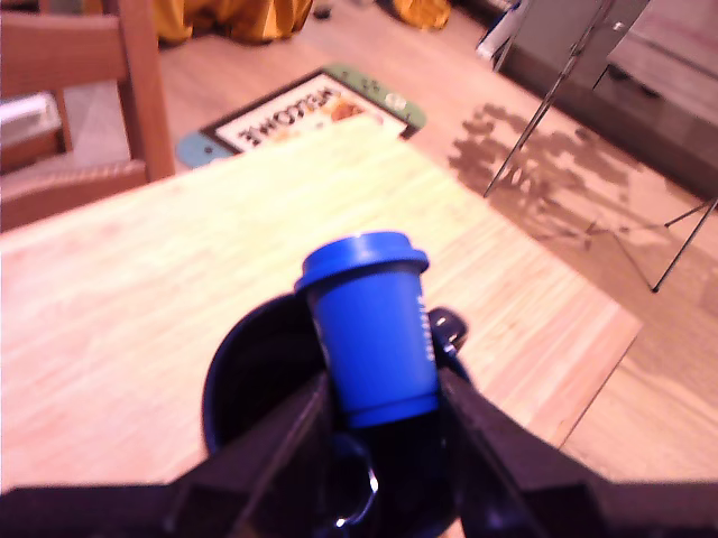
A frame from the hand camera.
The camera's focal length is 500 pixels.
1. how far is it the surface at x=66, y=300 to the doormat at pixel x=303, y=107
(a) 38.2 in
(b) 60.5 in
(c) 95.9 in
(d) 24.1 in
b
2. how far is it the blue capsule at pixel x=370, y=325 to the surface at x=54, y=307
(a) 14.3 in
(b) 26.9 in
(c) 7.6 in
c
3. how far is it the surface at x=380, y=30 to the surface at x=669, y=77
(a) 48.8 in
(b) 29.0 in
a
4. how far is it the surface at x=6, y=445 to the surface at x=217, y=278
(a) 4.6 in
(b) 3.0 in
a
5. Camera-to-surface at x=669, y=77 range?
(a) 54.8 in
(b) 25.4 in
a
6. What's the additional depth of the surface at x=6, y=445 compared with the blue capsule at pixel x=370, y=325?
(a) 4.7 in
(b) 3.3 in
b
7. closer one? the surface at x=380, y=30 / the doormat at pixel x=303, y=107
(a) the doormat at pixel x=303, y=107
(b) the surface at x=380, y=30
a
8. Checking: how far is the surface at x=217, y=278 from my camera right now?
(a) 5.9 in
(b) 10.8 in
b
